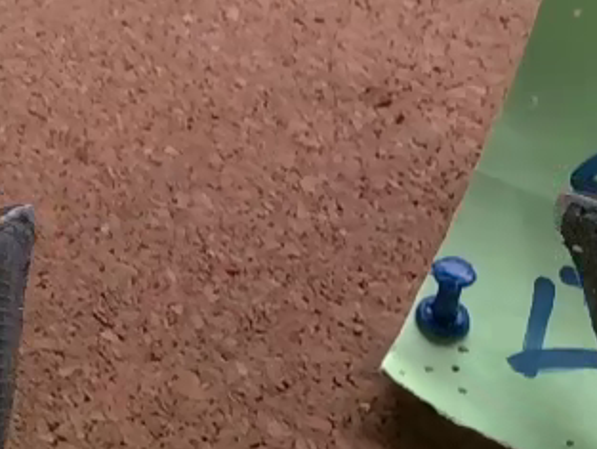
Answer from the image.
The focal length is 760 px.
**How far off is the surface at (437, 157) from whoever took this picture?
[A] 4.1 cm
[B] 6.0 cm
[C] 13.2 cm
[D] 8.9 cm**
C

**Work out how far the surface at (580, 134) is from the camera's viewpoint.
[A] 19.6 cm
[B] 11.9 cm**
B

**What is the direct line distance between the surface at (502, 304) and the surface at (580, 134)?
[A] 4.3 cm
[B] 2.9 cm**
B

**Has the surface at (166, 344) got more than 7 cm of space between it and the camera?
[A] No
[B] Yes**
B

